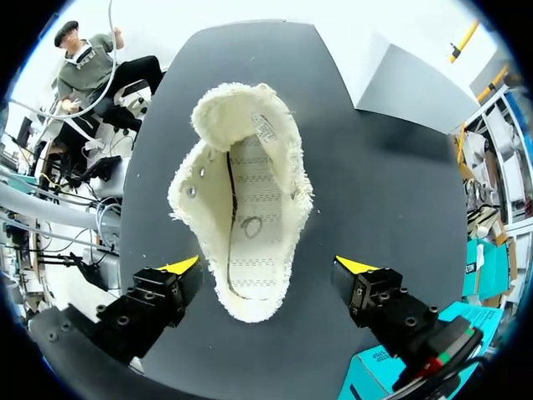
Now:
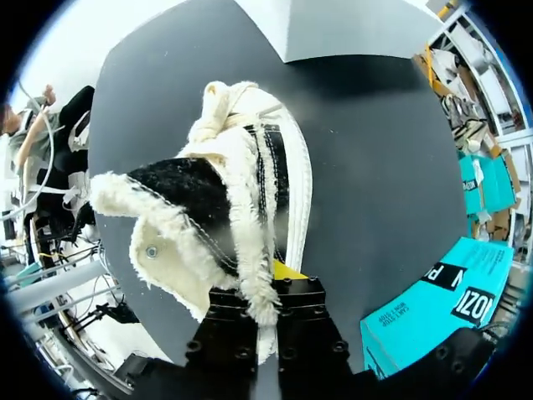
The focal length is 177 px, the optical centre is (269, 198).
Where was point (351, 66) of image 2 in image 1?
[401, 128]
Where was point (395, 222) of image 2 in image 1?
[407, 265]
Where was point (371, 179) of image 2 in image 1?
[397, 221]
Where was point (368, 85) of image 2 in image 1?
[410, 147]
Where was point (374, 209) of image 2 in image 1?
[394, 247]
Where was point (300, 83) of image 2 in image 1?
[362, 128]
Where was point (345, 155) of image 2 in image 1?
[383, 196]
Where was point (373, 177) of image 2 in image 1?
[399, 220]
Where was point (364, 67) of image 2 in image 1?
[410, 132]
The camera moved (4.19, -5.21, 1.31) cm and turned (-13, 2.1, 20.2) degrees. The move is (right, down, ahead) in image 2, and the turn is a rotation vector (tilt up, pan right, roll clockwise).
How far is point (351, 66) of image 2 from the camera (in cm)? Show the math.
In image 1: (401, 128)
Lens distortion: too large to triangulate
Depth ≈ 18.5 cm
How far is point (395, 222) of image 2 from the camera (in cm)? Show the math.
In image 1: (407, 265)
Lens distortion: too large to triangulate
Depth ≈ 19.0 cm
